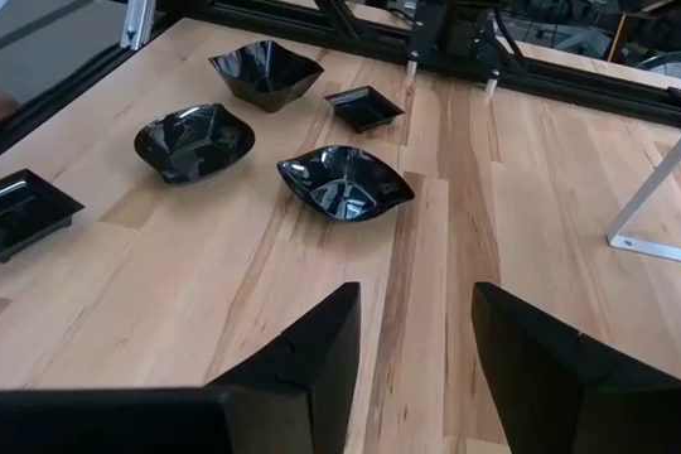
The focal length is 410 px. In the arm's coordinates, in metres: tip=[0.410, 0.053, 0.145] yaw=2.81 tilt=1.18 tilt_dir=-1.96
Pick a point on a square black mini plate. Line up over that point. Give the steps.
Square black mini plate: pixel (24, 208)
Spot straight below the gripper: below the picture
Gap right in the picture ≈ -0.242 m
Gap up in the picture ≈ 0.142 m
Picture right, in the arm's axes = (cos(yaw), sin(yaw)) = (cos(2.81), sin(2.81)) = (-0.946, 0.326)
Picture up, in the arm's axes = (-sin(yaw), cos(yaw)) = (-0.326, -0.946)
Move = gap right × picture right + gap up × picture up = -0.242 × (-0.946, 0.326) + 0.142 × (-0.326, -0.946) = (0.183, -0.213) m
Target = tip + move = (0.410, 0.053) + (0.183, -0.213) = (0.593, -0.160) m
Length of the move = √(0.183² + (-0.213)²) = 0.281 m
Lined up already (within 0.02 m)? 0.281 ≥ 0.02, so no
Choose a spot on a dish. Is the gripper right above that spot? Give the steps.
Dish: pixel (338, 177)
Spot straight below the gripper: below the picture
Gap right in the picture ≈ -0.032 m
Gap up in the picture ≈ 0.215 m
Picture right, in the arm's axes = (cos(yaw), sin(yaw)) = (cos(2.81), sin(2.81)) = (-0.946, 0.326)
Picture up, in the arm's axes = (-sin(yaw), cos(yaw)) = (-0.326, -0.946)
Move = gap right × picture right + gap up × picture up = -0.032 × (-0.946, 0.326) + 0.215 × (-0.326, -0.946) = (-0.040, -0.214) m
Target = tip + move = (0.410, 0.053) + (-0.040, -0.214) = (0.370, -0.161) m
Length of the move = √((-0.040)² + (-0.214)²) = 0.218 m
Lined up (within 0.02 m)? 0.218 ≥ 0.02, so no
